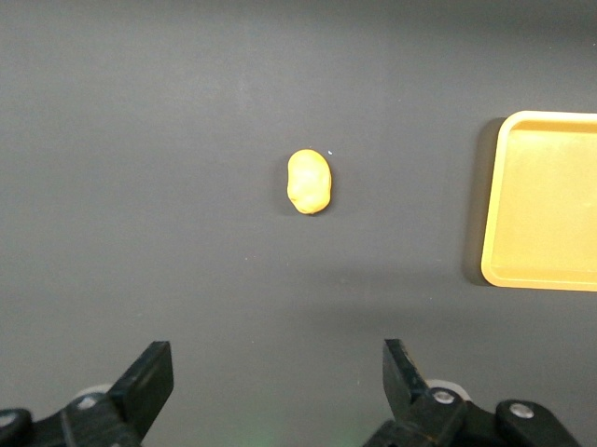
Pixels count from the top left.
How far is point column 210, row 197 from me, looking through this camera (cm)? 57.6 cm.
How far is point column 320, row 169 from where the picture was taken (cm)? 52.3 cm.
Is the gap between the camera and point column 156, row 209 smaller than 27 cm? No.
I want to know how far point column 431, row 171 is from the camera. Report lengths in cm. 55.9 cm.
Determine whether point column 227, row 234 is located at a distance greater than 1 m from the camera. No.
